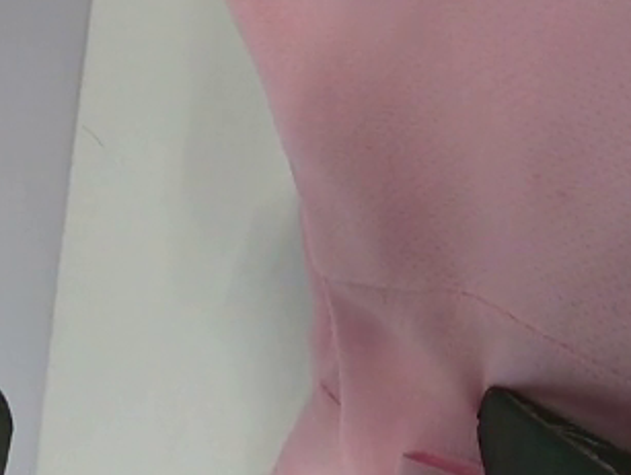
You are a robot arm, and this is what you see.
- distance camera to point (x=42, y=83) (inches): 10.3
- lens-to-point (x=54, y=186) distance (inches): 11.7
- depth of point (x=146, y=323) (inches): 10.6
